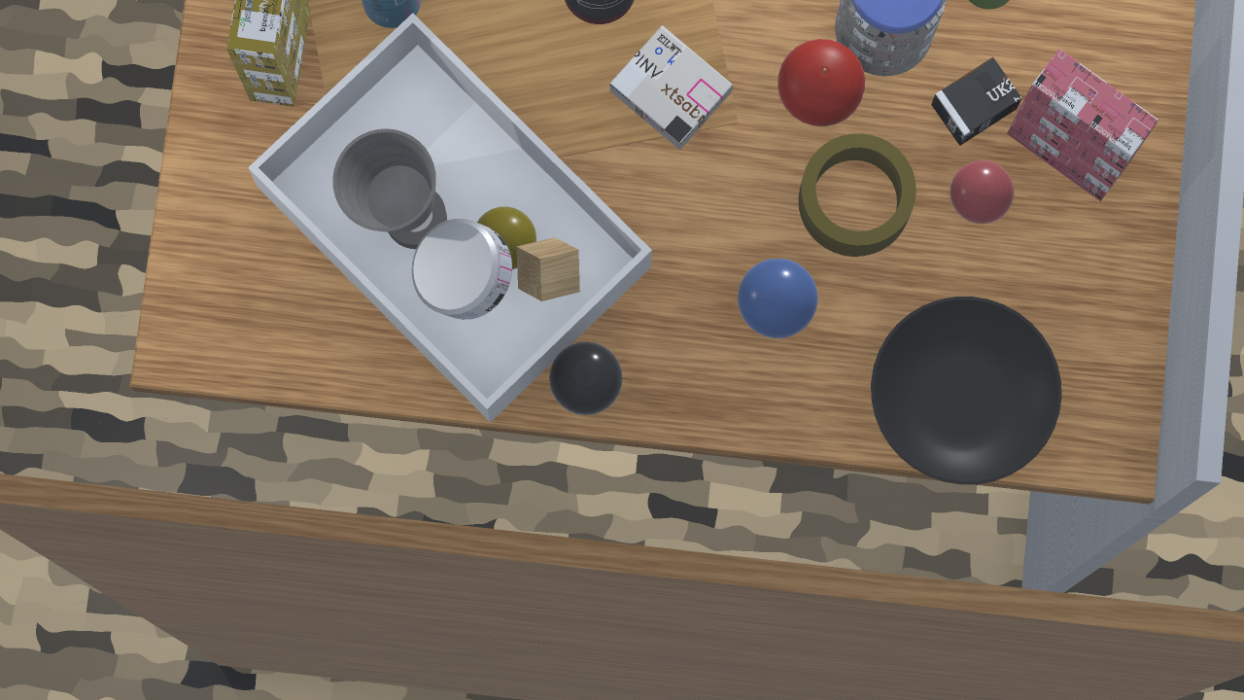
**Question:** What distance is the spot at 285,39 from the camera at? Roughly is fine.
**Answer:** 2.7 m

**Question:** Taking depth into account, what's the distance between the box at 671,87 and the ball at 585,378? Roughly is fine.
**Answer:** 0.3 m

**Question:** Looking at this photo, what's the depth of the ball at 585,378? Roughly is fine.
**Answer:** 2.7 m

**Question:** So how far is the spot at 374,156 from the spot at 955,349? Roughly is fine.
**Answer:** 0.5 m

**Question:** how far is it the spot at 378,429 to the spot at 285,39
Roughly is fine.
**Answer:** 1.1 m

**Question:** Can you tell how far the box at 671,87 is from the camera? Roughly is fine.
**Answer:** 2.8 m

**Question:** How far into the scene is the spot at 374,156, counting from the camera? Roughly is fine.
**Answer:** 2.7 m

